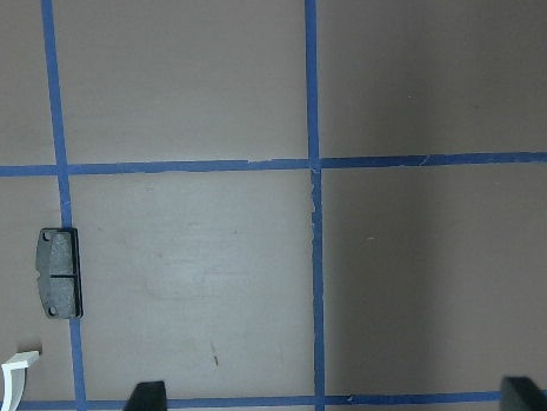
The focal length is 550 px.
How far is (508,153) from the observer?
50.8 cm

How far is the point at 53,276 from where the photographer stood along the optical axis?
0.534 metres

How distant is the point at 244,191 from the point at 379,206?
0.427ft

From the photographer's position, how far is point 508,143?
0.507 m

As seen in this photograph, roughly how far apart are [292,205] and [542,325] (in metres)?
0.275

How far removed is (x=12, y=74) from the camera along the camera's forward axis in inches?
20.17

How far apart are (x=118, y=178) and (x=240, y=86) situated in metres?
0.146

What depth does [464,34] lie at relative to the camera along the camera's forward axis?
1.616ft

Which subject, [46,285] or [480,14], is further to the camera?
[46,285]

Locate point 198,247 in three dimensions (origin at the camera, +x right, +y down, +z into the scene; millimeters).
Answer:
(-73, 41, 532)

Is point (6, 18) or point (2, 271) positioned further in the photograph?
point (2, 271)

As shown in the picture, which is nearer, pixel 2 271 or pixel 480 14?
pixel 480 14

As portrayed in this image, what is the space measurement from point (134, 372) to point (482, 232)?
37.0cm

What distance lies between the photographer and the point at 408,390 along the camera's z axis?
21.58 inches

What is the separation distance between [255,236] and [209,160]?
0.277ft

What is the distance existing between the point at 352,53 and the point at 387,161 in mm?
106

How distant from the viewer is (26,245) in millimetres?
538

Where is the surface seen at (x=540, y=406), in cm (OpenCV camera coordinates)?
(6.2, 4.7, 12.5)

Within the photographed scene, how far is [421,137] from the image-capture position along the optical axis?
50.8cm

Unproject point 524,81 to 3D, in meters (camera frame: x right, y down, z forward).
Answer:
(0.232, -0.115, 0.497)

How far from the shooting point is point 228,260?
1.750 ft
